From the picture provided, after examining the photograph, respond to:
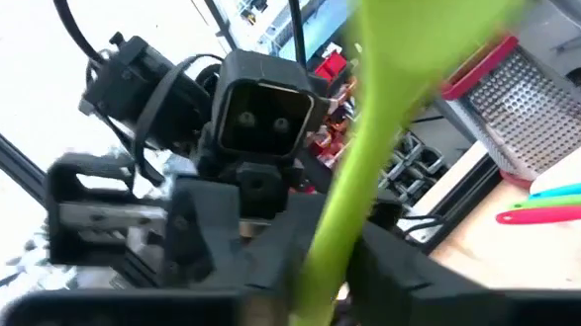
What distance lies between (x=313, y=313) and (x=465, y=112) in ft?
1.615

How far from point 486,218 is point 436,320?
22.44 inches

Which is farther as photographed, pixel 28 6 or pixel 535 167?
pixel 28 6

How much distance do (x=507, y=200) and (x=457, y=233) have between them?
0.312 feet

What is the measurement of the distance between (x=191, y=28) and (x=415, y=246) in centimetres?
347.6

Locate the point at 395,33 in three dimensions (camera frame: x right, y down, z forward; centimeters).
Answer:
(2.3, -2.9, 7.1)

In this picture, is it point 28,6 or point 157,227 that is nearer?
point 157,227

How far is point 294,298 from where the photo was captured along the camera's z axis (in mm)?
88

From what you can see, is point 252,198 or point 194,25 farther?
point 194,25

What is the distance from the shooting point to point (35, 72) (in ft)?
8.834

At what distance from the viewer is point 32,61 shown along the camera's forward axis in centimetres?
263.0

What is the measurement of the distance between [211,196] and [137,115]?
0.102 metres

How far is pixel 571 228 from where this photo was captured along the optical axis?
15.53 inches

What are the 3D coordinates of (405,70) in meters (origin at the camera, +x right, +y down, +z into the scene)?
(0.025, -0.020, 0.071)

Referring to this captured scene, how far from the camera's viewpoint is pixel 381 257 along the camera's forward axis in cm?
7.2

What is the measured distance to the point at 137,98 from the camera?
8.03 inches

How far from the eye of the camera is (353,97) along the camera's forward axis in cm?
219.4

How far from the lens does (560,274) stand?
1.190 ft

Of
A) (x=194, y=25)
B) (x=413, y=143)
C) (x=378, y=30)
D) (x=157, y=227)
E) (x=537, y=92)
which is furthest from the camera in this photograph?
(x=194, y=25)

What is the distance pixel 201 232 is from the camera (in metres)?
0.141

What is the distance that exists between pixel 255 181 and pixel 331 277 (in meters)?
0.094

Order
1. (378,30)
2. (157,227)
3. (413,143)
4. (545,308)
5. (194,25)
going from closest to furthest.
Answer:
1. (545,308)
2. (378,30)
3. (157,227)
4. (413,143)
5. (194,25)

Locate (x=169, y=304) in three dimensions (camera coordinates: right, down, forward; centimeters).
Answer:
(-1.3, 1.5, 3.4)
